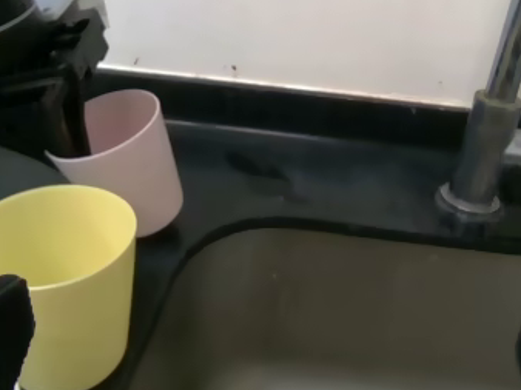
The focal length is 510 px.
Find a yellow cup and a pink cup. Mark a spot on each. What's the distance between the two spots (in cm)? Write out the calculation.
Yellow cup: at (53, 235), depth ≈ 26.3 cm
Pink cup: at (128, 168), depth ≈ 29.7 cm
Offset across the image ≈ 4.5 cm
Depth offset = 29.7 - 26.3 = 3.4 cm
Distance = sqrt(offset across the image^2 + depth offset^2) = sqrt(4.5^2 + 3.4^2) = 5.6 cm
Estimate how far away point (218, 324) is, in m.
0.400
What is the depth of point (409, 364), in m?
0.442
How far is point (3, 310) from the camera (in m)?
0.085
